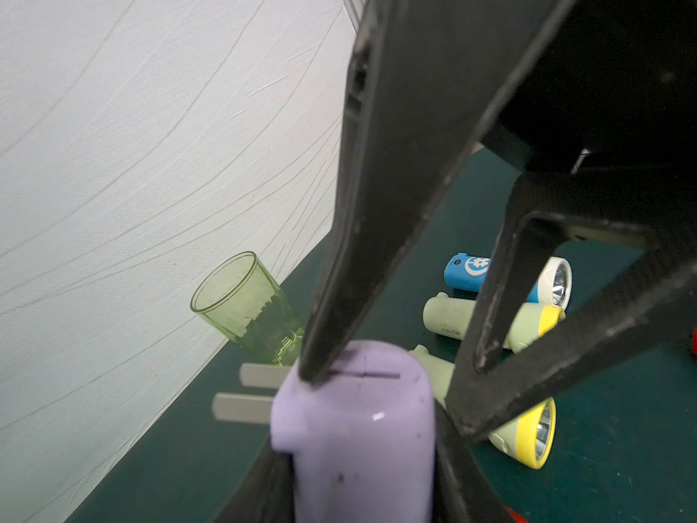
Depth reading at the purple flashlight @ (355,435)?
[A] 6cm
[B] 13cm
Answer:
A
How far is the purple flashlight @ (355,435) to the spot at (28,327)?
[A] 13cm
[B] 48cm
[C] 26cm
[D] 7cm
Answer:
B
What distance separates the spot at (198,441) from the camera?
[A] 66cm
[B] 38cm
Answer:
B
